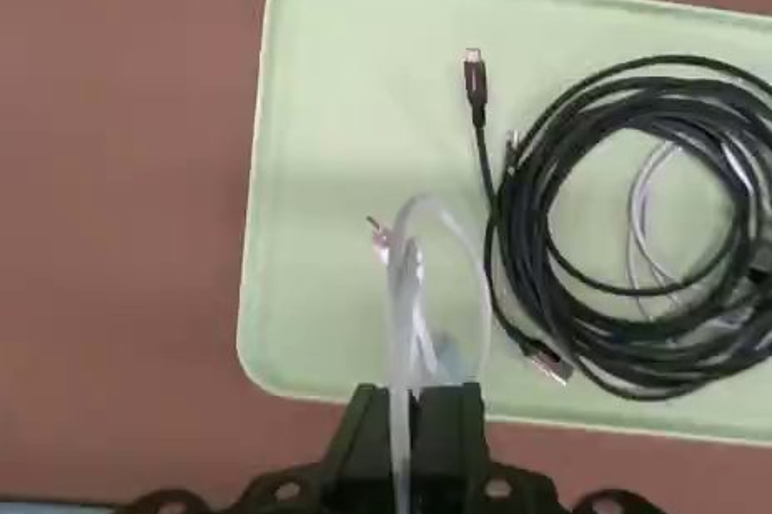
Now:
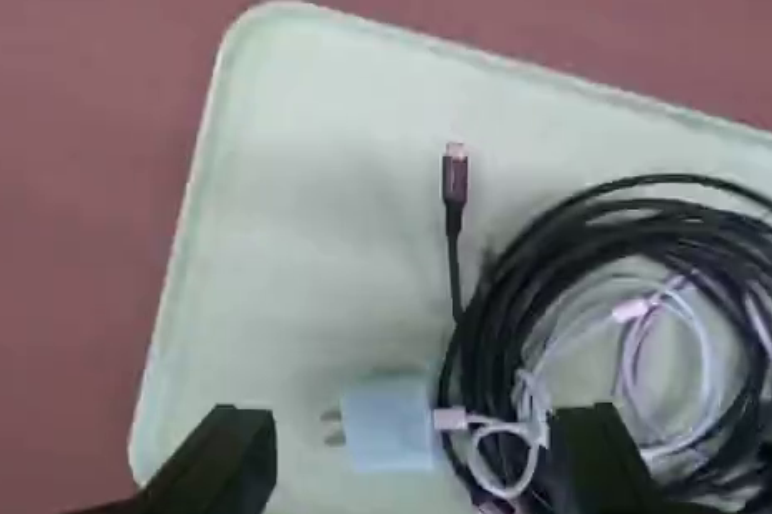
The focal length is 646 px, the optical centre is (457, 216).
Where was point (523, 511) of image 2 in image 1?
[568, 357]
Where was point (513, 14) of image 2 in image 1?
out of view
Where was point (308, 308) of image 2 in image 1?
[367, 210]
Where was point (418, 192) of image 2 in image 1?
[445, 95]
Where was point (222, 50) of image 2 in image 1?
[268, 3]
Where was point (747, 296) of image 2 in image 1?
[726, 149]
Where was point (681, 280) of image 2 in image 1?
[670, 143]
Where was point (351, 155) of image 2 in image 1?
[386, 77]
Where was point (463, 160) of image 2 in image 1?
[481, 63]
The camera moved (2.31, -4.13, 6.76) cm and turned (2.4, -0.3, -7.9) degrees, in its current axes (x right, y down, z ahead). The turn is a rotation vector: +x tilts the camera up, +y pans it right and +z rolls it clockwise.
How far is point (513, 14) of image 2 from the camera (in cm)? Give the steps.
In image 1: out of view, so can't triangulate
Depth ≈ 31.7 cm
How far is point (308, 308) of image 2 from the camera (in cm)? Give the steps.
In image 1: (367, 210)
Lens distortion: small
Corrected for the turn = (367, 210) rotated by (-2.4, 0.3, 7.9) degrees = (370, 225)
Shift in y = 225 - 308 = -83 px
Pixels from centre = 225 - 216 = 9 px
Depth = (focal length * move down - pixels from centre * move ahead) / shift = (646 * (-4.13) - 9 * 6.76) / (-83) = (-2667.98 - 60.84) / (-83) = -2728.82 / (-83) = 32.9 cm
